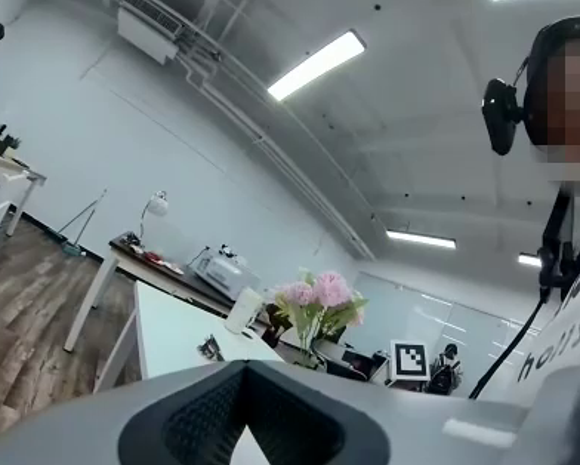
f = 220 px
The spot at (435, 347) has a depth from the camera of 3.6m.
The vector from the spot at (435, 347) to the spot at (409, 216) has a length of 2.6m.
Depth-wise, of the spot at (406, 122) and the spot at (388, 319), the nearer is the spot at (406, 122).
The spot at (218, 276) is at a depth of 1.5m.
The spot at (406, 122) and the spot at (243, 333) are 3.3m apart.
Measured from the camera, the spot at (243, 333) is 0.9m away.
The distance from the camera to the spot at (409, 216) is 4.5m.
